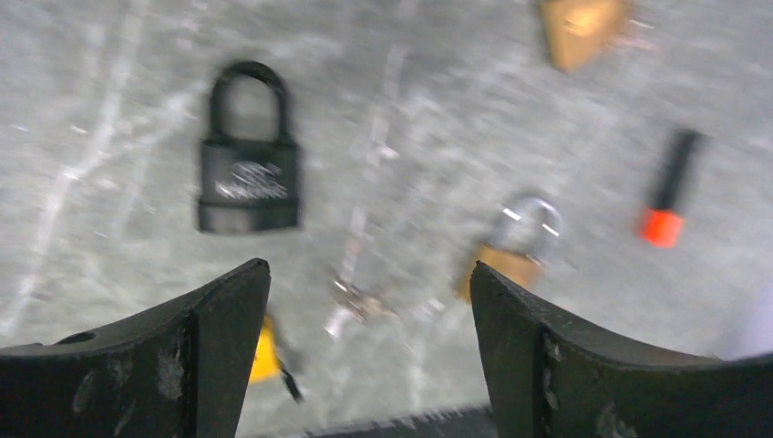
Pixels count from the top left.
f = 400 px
True or false: from the camera, it is false that the black padlock at pixel 251,168 is right of the yellow padlock at pixel 519,265? True.
If a scanner bar swept this photo starting at its right side, which would it pass over sooner, the yellow padlock at pixel 519,265 or the black padlock at pixel 251,168? The yellow padlock.
If you swept your eyes down from the top edge of the picture, which of the yellow padlock at pixel 519,265 or the black padlock at pixel 251,168 would you come to first? The black padlock.
Is the sign of range_to(the yellow padlock at pixel 519,265) minus range_to(the black padlock at pixel 251,168) positive or negative? Positive.
If the robot collected items in top-down order as shown in the photo, which of the black padlock at pixel 251,168 or the yellow padlock at pixel 519,265 would be collected earlier? The black padlock.
